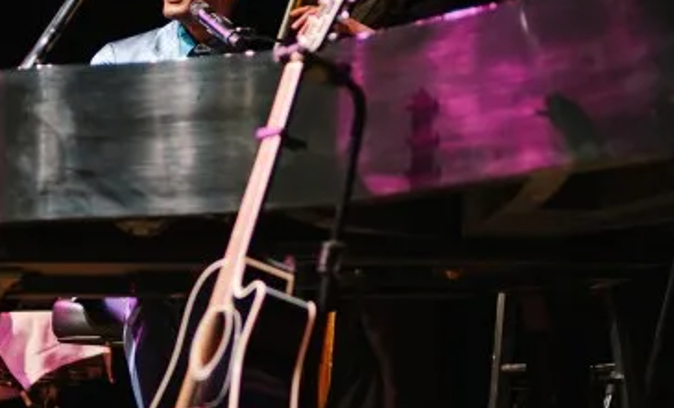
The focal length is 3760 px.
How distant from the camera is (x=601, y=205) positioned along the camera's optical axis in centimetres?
671

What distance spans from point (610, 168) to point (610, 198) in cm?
68

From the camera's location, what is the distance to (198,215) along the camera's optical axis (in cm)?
644

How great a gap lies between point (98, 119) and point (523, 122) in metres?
1.00

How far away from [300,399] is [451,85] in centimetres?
56

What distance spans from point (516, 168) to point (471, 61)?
0.22 meters

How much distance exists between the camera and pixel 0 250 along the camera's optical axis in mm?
6687

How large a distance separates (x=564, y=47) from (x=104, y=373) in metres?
6.33

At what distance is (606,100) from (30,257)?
4.99 feet

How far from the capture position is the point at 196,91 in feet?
21.2

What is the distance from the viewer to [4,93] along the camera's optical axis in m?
6.64

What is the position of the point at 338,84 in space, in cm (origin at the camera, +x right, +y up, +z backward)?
(0, 19, -610)

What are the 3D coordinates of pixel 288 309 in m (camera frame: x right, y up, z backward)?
(-0.08, -0.16, -5.90)

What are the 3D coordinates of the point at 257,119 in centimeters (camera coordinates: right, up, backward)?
(-13, 14, -638)

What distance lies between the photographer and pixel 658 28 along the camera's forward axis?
18.2 feet

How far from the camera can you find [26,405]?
43.4 feet

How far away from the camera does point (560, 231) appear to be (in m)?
7.33

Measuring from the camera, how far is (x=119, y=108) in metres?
6.52
